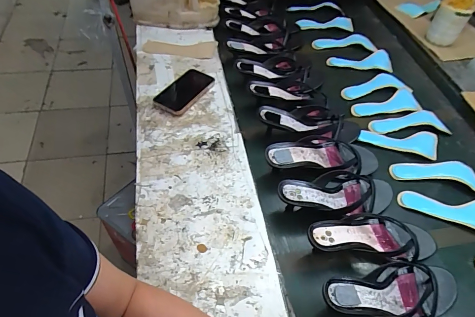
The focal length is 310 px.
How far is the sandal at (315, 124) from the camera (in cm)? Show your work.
Endpoints: (259, 115), (360, 128)
True span ≈ 23.7 cm
Apparent span = sqrt((360 - 259)^2 + (128 - 115)^2) = 102 px
Distance = focal length * true span / apparent span = 310 * 23.7 / 102 = 72.0 cm
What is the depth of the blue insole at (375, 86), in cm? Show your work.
Endpoints: (340, 94), (403, 82)
True span ≈ 18.1 cm
Apparent span = sqrt((403 - 340)^2 + (94 - 82)^2) = 64 px
Distance = focal length * true span / apparent span = 310 * 18.1 / 64 = 87.7 cm
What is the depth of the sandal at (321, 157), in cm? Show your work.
Endpoints: (265, 153), (377, 160)
True span ≈ 23.9 cm
Apparent span = sqrt((377 - 265)^2 + (160 - 153)^2) = 112 px
Distance = focal length * true span / apparent span = 310 * 23.9 / 112 = 66.2 cm
